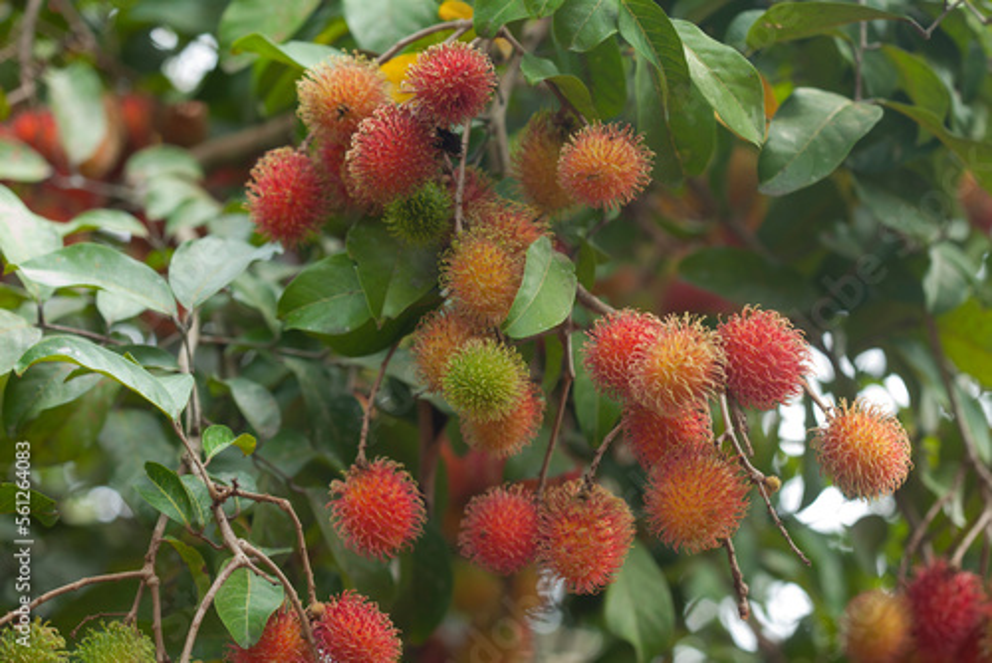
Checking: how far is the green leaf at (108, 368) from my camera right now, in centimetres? I'd estimate 62 centimetres.
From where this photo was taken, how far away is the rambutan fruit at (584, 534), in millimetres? About 645 millimetres.
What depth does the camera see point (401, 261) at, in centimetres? Approximately 70 centimetres.
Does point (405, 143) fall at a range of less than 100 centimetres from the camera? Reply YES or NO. YES
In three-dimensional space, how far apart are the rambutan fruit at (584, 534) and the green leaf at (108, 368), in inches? About 9 inches apart.
